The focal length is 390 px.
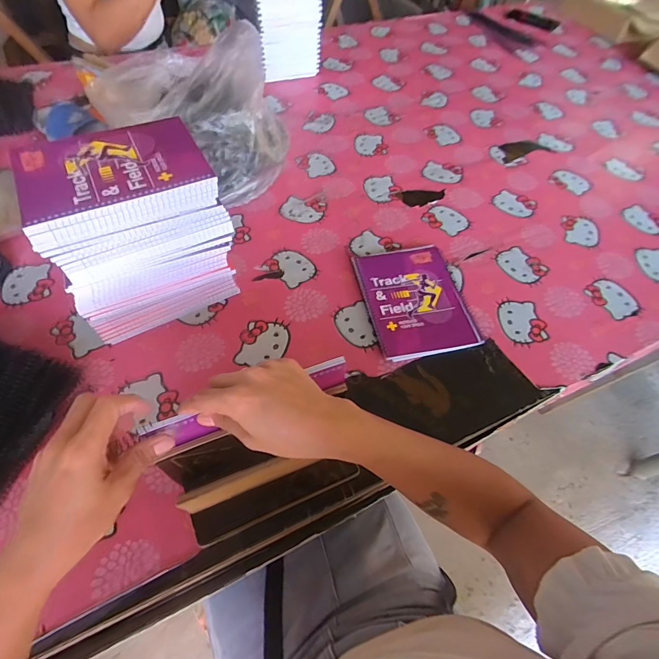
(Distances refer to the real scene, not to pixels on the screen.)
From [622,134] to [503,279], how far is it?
709 mm

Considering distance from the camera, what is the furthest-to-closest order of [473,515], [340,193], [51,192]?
[340,193] > [51,192] > [473,515]

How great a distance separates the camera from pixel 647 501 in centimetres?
150.4

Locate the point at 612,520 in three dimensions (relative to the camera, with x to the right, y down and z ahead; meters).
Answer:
(1.035, 0.700, 1.412)

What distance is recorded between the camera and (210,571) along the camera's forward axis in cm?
41.8

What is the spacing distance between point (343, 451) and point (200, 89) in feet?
1.968

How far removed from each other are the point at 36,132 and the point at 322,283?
72.3cm

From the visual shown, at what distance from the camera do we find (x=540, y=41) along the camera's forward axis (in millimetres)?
1172

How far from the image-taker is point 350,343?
57.6cm

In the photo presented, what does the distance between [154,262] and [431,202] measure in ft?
1.763

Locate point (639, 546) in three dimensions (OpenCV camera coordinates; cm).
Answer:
(110.0, 76.9, 136.9)

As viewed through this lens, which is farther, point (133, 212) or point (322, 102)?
point (322, 102)

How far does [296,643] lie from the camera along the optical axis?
0.485 metres

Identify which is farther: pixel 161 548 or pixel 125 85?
pixel 125 85

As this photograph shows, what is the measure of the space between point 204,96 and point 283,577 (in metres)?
0.742

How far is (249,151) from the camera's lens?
25.49 inches

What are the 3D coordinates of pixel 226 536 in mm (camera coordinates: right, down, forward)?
(-114, 229, 428)

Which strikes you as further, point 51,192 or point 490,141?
point 490,141

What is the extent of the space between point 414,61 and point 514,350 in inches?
37.91

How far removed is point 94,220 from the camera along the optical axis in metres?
0.413

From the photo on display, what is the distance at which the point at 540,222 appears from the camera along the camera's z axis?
75.5cm

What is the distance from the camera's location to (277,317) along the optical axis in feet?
1.945

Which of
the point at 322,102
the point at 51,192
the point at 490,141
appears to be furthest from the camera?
the point at 322,102
